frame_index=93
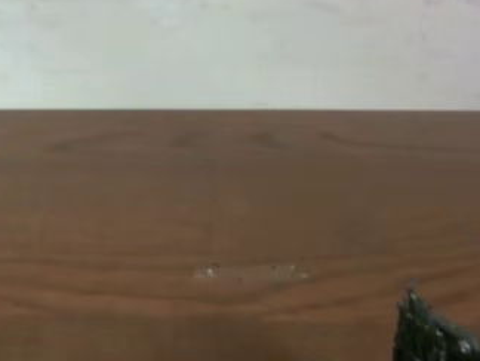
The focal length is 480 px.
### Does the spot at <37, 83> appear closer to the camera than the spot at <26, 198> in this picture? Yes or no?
no

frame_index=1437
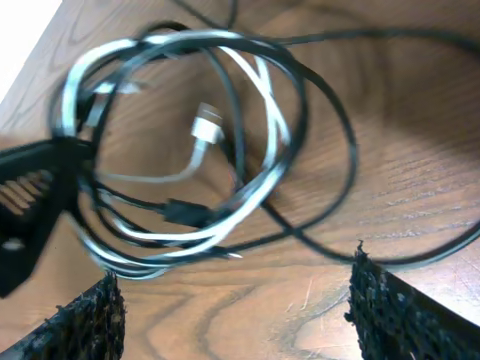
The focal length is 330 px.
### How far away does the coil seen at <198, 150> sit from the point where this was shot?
313 mm

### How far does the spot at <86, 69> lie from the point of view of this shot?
168 mm

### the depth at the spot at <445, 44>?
188 mm

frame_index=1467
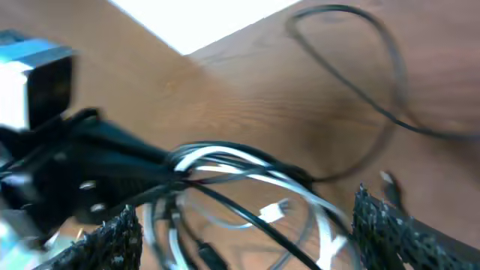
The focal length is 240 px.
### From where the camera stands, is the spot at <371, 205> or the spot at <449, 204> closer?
the spot at <371, 205>

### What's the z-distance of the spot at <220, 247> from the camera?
403 mm

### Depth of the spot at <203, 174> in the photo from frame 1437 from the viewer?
308 mm

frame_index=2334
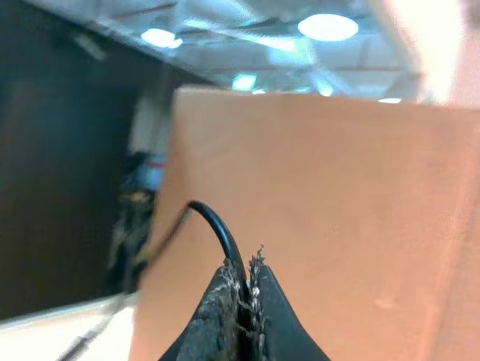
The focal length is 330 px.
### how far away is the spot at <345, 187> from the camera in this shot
333 mm

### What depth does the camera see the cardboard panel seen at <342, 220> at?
335 mm

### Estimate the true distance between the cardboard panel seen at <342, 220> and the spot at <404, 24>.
1502 mm

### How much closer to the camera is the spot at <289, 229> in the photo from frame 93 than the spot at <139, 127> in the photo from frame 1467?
546 mm

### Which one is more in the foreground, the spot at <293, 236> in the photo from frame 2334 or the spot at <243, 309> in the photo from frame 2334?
the spot at <243, 309> in the photo from frame 2334

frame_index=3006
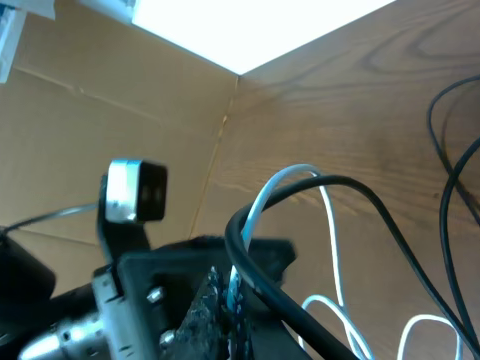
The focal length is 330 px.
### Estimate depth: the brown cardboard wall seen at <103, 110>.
838 mm

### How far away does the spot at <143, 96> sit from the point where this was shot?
879 mm

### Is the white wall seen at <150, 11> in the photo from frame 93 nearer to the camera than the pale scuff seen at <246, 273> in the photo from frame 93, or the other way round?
the pale scuff

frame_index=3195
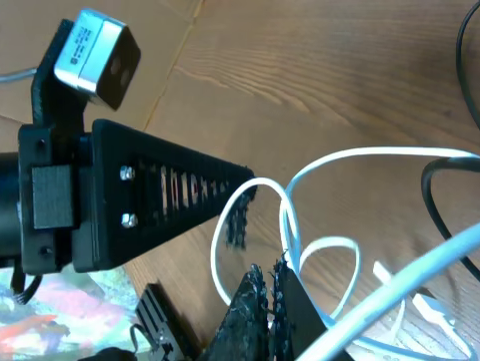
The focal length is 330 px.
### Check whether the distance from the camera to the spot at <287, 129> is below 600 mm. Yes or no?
yes

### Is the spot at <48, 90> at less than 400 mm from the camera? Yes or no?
yes

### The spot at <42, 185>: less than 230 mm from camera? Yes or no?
yes

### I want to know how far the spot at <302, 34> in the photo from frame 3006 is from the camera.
696 mm

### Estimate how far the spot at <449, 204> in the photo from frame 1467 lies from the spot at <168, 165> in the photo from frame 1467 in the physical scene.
253 mm

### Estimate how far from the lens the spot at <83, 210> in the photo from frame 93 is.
408 mm

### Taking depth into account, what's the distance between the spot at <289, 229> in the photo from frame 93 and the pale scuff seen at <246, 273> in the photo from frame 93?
65 mm

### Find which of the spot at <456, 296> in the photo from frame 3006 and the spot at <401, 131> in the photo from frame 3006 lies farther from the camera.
the spot at <401, 131> in the photo from frame 3006

